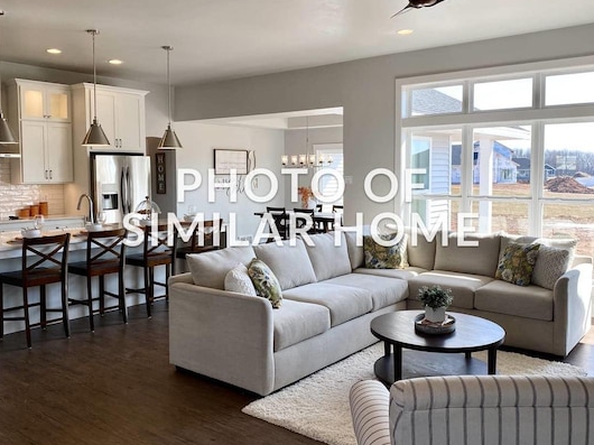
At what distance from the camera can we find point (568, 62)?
5.39 metres

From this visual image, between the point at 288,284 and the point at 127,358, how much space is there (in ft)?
4.78

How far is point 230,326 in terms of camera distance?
3.70 metres

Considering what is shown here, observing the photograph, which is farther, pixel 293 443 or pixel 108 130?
pixel 108 130

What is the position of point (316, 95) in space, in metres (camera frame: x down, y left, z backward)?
(-1.75, -0.27, -7.33)

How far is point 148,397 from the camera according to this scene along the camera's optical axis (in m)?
3.64

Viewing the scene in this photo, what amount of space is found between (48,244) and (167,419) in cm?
239

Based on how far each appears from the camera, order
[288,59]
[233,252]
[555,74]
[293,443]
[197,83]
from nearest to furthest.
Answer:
[293,443] < [233,252] < [555,74] < [288,59] < [197,83]

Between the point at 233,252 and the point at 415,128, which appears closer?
the point at 233,252

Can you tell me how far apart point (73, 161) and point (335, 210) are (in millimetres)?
4984

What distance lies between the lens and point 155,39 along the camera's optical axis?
5.82m

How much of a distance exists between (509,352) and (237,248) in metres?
2.45

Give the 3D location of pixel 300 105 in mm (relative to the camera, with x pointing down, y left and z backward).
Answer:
(-1646, -56, -7511)

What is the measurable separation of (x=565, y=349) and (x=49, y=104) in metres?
6.75

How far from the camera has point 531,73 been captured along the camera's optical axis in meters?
5.70

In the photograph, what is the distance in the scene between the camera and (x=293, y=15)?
16.0 ft

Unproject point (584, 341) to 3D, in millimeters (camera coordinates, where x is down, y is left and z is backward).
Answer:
(1061, -2572, -4805)

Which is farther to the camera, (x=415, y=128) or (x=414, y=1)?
(x=415, y=128)

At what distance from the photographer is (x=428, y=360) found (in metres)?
4.12

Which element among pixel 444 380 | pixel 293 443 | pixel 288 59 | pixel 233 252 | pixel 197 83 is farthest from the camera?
pixel 197 83

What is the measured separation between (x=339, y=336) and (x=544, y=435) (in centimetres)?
283

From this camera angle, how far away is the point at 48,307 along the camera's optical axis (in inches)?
211

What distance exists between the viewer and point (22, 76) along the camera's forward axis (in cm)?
720
